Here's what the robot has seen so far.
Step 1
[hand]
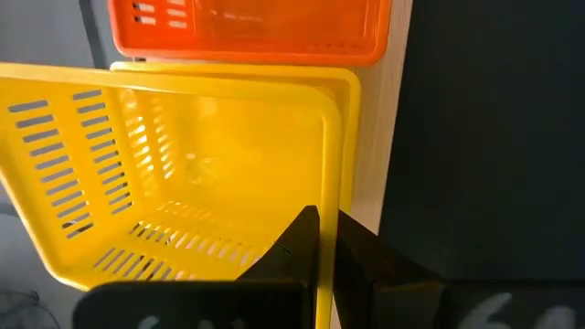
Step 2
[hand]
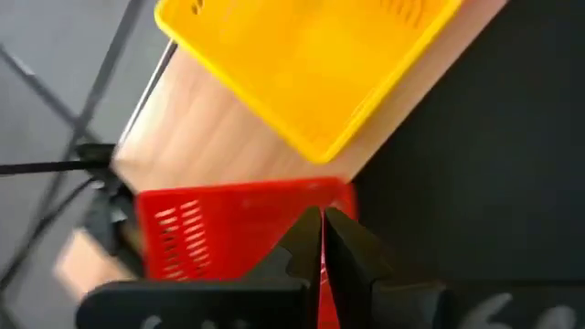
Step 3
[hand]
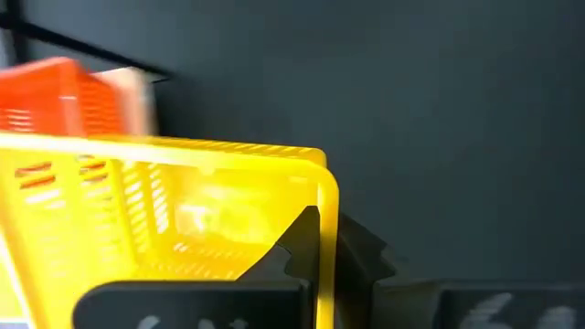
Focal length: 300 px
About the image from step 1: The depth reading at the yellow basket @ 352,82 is 13.0 cm.
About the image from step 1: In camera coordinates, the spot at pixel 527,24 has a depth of 19.2 cm.
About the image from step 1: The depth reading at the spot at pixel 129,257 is 18.1 cm.
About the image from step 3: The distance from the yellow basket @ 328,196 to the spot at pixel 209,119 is 29.1 cm.
